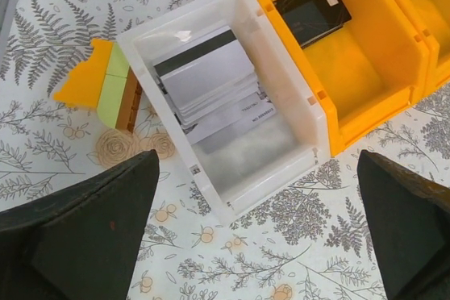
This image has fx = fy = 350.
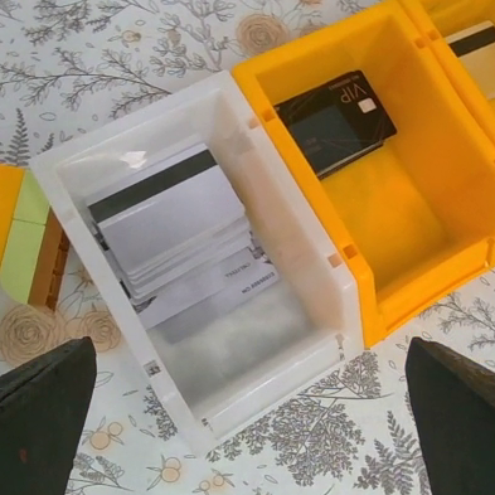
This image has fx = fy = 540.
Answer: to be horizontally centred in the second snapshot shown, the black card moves left.
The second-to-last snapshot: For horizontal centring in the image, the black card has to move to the left.
